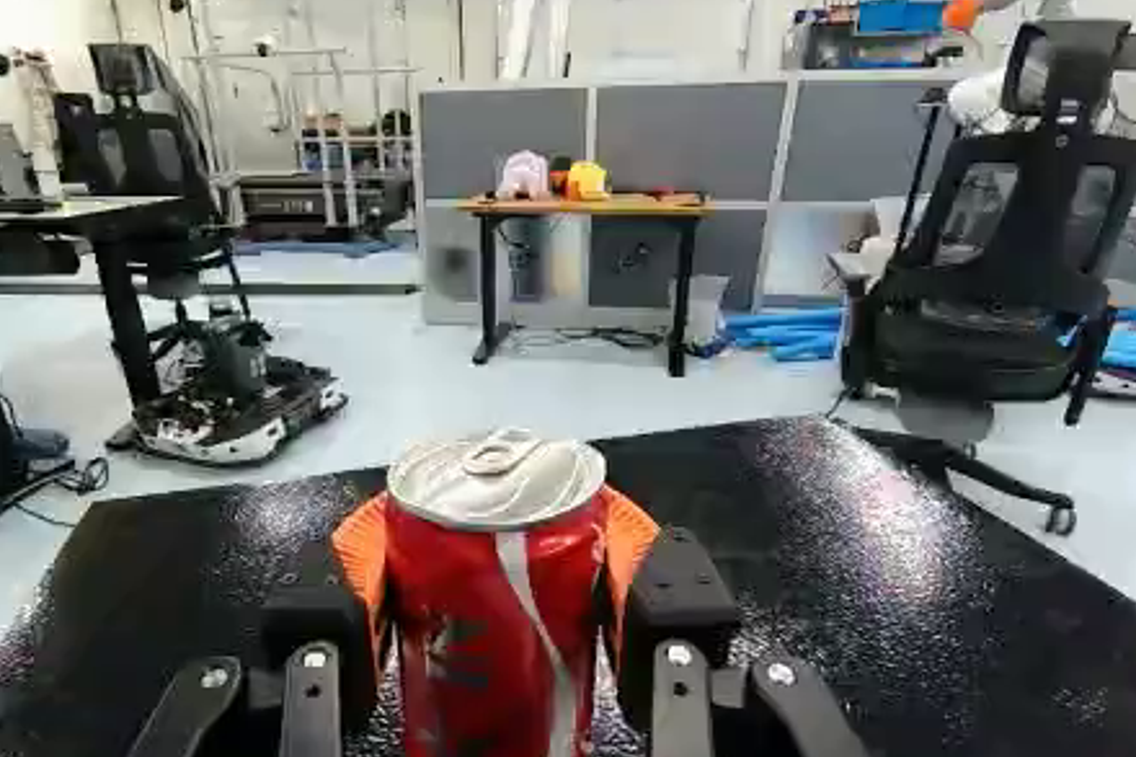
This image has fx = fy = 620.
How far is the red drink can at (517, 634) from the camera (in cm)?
15.4
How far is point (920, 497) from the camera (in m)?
0.338
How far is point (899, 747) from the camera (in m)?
0.201
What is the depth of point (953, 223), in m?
1.482
